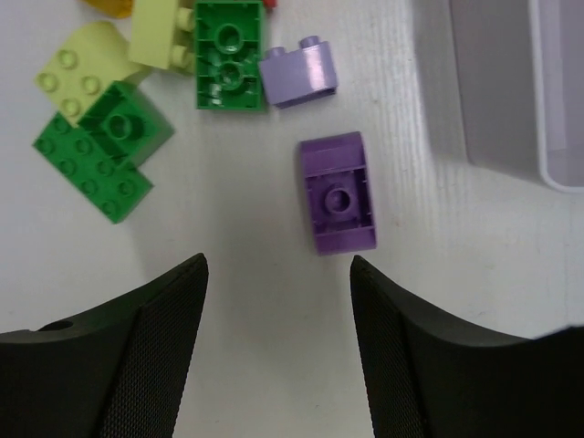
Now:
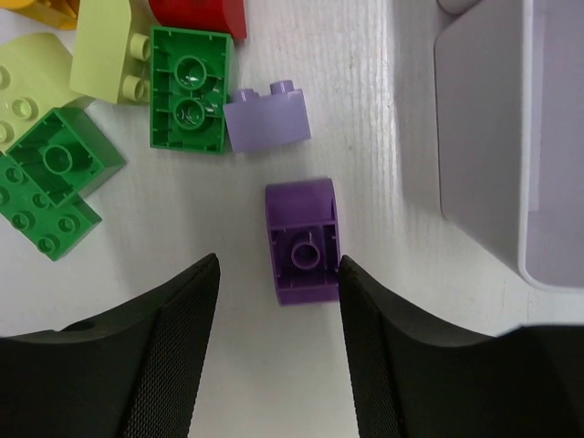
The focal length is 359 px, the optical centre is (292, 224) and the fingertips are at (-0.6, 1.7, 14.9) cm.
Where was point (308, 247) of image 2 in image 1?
[341, 193]
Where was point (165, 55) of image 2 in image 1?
[206, 28]
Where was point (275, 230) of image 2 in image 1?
[310, 177]
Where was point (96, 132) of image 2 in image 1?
[148, 105]
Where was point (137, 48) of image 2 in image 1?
[183, 21]
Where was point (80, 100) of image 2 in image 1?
[135, 76]
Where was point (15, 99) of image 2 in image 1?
[82, 77]
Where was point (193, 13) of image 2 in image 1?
out of view
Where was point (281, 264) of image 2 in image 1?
[316, 210]
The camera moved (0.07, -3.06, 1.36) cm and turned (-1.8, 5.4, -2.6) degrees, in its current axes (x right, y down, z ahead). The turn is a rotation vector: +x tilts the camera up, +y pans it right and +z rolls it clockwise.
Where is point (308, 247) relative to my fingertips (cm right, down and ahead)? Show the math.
Match in image 1: (341, 193)
Lens distortion: small
Corrected for the turn = (341, 193) rotated by (1.8, -5.4, 2.6) degrees = (309, 183)
Parallax in y = 183 - 247 = -64 px
Pixels from centre = 183 - 224 = -41 px
Depth = (focal length * move down - pixels from centre * move ahead) / parallax = (359 * (-3.06) - (-41) * 1.36) / (-64) = (-1098.54 - (-55.76)) / (-64) = -1042.78 / (-64) = 16.3 cm
Right of the camera = (x - centre x) * depth / focal length = (308 - 292) * 16.3 / 359 = 0.7 cm
Down from the camera = (y - centre y) * depth / focal length = (247 - 224) * 16.3 / 359 = 1.0 cm
From the fingertips = (right, down, depth) - fingertips = (0.7, 1.0, 16.3) - (-0.6, 1.7, 14.9) = (1.3, -0.7, 1.4) cm
Between the fingers? maybe
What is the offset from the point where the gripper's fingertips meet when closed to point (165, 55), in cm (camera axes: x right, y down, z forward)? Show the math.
Match in image 1: (206, 28)
Lens distortion: small
Corrected for the turn = (206, 28) rotated by (1.8, -5.4, 2.6) degrees = (177, 3)
Parallax in y = 3 - 55 = -52 px
Pixels from centre = 3 - 224 = -221 px
Depth = (focal length * move down - pixels from centre * move ahead) / parallax = (359 * (-3.06) - (-221) * 1.36) / (-52) = (-1098.54 - (-300.56)) / (-52) = -797.98 / (-52) = 15.3 cm
Right of the camera ≈ -5.5 cm
Down from the camera ≈ -7.4 cm
From the fingertips = (right, down, depth) - fingertips = (-5.5, -7.4, 15.3) - (-0.6, 1.7, 14.9) = (-4.9, -9.1, 0.4) cm
Between the fingers? no
